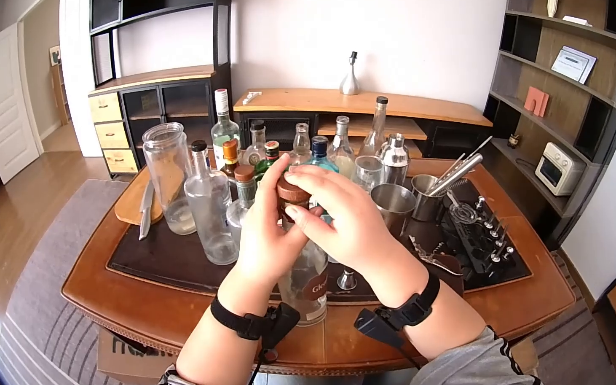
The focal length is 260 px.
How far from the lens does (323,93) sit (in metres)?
1.717

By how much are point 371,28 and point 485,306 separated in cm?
179.8

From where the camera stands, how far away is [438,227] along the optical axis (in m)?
0.650

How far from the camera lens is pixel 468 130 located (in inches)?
64.21

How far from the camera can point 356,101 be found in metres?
1.750

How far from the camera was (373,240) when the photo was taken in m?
0.258

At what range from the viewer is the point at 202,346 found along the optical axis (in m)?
0.257

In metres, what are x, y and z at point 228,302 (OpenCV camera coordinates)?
(-0.096, 0.129, 0.277)

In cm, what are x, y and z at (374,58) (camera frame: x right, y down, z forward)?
(49.1, -103.5, 176.1)

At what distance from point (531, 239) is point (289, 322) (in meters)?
0.750

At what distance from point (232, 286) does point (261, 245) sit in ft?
0.226

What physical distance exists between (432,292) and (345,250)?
0.127 metres

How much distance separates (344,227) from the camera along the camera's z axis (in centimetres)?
25.4

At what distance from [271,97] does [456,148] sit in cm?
135.5

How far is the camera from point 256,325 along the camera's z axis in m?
0.278

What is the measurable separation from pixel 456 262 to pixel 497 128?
1934 millimetres

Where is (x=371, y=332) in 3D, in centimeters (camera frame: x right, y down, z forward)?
(7.3, 17.4, 27.9)

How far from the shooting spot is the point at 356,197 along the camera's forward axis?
0.841ft
